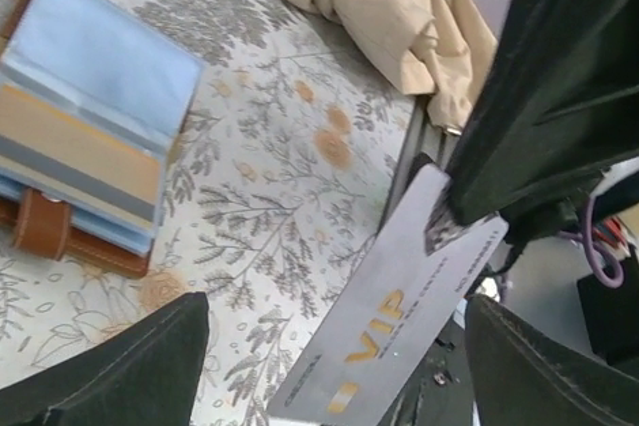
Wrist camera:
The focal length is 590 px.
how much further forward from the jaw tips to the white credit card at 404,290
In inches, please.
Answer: The approach-axis offset between the TCP and the white credit card at 404,290 is 0.8 in.
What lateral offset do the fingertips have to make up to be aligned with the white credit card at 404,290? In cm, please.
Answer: Centering the tool tip on the white credit card at 404,290 calls for a sideways translation of 2.0 cm to the right.
